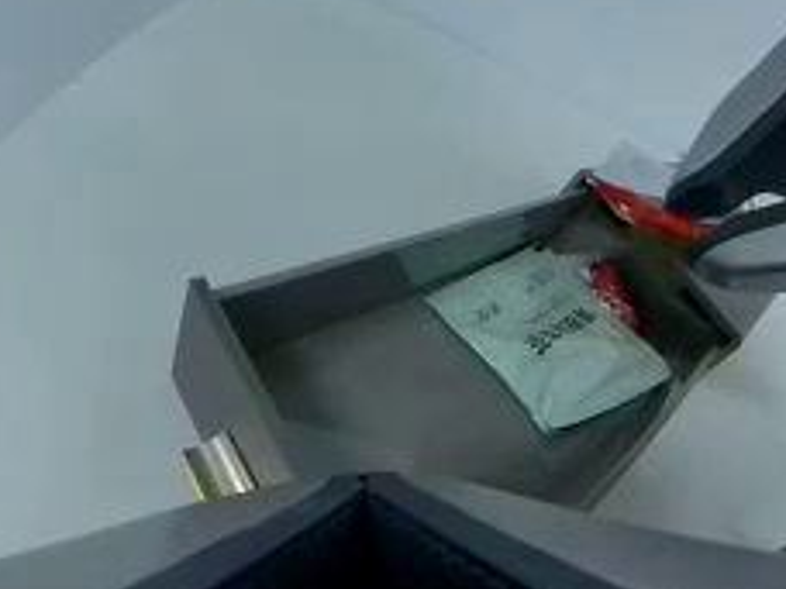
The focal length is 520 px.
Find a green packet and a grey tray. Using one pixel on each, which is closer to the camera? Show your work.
Green packet: at (553, 342), depth ≈ 22.6 cm
Grey tray: at (287, 356), depth ≈ 18.8 cm
Depths: 18.8 < 22.6
Closer: grey tray
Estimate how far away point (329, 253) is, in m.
0.244
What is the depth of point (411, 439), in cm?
18.3
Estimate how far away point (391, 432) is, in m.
0.182
